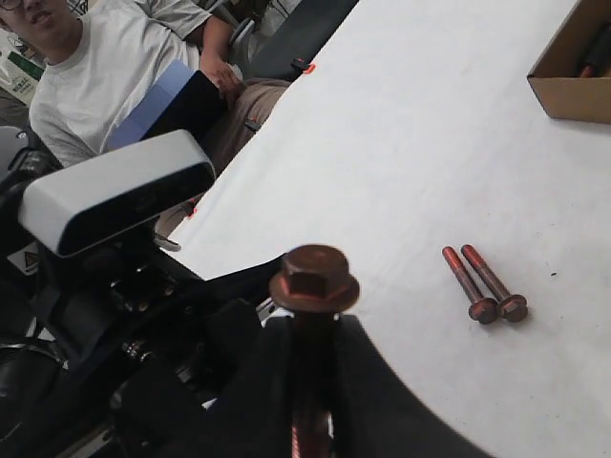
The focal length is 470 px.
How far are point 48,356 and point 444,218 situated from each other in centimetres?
38.0

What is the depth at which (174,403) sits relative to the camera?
16.0 cm

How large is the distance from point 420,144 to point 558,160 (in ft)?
0.449

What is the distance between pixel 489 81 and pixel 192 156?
36.1cm

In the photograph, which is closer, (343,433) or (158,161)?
(343,433)

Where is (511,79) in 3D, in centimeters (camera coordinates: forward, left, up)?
(43.8, -18.6, 11.9)

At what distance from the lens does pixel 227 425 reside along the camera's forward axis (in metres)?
0.069

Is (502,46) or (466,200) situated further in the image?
(502,46)

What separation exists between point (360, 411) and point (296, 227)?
0.448 m

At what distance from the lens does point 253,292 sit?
190 millimetres

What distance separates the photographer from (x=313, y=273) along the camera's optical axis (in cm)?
9.5

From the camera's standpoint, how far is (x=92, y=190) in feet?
0.549

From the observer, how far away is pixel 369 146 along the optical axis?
51.7 cm

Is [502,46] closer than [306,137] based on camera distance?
Yes

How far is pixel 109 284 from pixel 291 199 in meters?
0.365

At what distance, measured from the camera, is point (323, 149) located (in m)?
0.574

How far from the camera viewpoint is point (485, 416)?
292 mm

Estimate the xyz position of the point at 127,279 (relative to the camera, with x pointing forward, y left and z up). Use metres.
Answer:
(0.201, 0.078, -0.030)

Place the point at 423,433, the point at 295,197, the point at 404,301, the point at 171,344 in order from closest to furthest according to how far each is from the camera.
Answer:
the point at 423,433, the point at 171,344, the point at 404,301, the point at 295,197

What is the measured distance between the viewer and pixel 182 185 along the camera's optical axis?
18.5 centimetres

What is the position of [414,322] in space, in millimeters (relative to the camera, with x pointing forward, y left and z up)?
(360, -80, -88)

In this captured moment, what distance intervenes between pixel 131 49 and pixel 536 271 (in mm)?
1190

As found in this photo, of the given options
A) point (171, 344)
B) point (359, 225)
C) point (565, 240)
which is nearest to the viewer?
point (171, 344)
